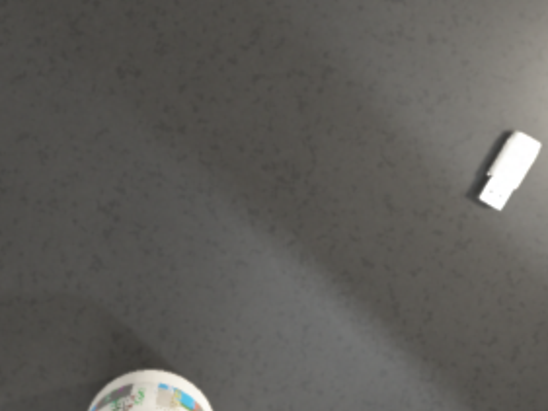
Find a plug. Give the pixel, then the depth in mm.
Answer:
[508, 168], 374 mm

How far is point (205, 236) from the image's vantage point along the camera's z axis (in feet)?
1.232

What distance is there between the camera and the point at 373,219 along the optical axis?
1.249 ft

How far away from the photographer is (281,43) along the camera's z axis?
363mm

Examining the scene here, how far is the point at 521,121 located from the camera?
37.9 cm

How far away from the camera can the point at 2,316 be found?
374mm

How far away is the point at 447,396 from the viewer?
1.312 feet

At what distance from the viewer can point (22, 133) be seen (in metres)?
0.360

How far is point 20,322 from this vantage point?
37.5 cm

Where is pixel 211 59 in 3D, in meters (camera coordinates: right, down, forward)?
(-0.029, -0.068, 0.361)
